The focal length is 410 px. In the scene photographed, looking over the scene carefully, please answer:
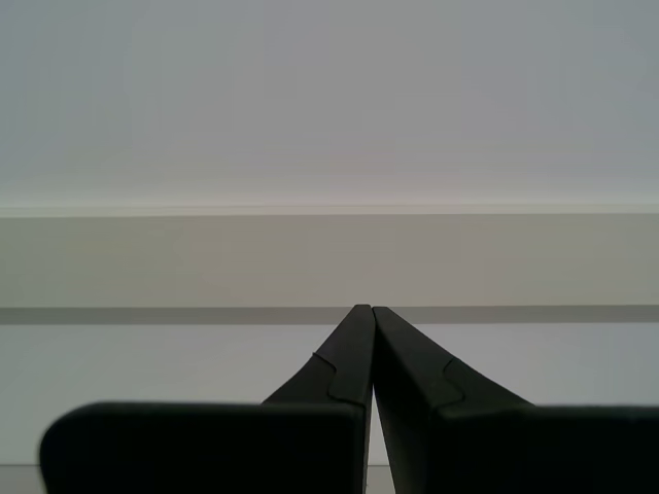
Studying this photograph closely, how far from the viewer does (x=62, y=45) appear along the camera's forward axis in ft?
1.130

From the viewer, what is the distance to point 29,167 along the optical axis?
1.249ft

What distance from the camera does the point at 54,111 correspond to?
36.2cm

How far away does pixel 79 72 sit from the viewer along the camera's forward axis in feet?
1.149

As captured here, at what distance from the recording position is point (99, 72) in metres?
0.349

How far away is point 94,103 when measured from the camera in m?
0.358

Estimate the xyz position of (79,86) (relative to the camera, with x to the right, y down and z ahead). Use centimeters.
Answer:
(-22.0, -13.9, 35.4)

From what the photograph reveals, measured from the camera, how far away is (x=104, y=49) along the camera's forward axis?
34.3 cm

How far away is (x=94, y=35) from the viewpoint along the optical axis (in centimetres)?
34.0

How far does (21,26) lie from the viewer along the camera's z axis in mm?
342
